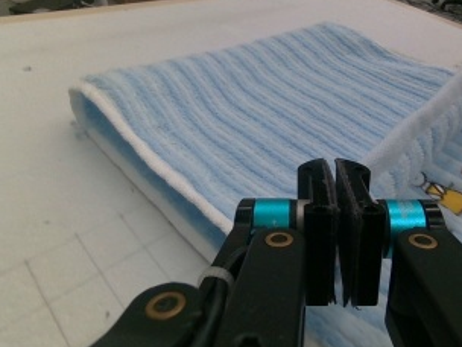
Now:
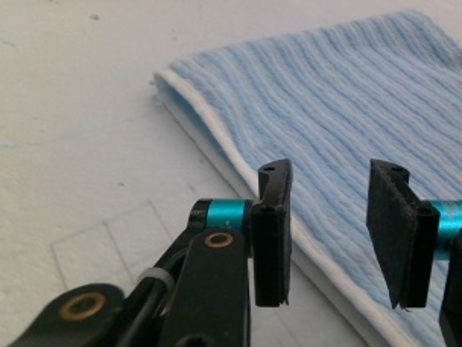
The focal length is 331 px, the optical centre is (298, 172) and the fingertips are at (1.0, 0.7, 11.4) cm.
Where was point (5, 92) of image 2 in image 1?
out of view
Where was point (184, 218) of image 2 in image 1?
[112, 246]
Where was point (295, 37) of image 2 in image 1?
[216, 54]
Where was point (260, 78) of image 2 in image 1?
[186, 94]
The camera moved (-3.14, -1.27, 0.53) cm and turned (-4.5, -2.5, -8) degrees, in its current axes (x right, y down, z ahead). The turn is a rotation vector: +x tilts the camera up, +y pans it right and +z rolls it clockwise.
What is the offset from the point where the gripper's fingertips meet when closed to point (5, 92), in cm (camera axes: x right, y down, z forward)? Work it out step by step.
In image 1: out of view, so can't triangulate
Depth ≈ 17.4 cm
Right of the camera ≈ -15.6 cm
Down from the camera ≈ -4.2 cm
Offset = (right, down, depth) - fingertips = (-15.6, -4.2, 17.4) - (1.0, 0.7, 11.4) = (-16.6, -4.9, 6.0) cm
Would the fingertips close on that exact spot? no
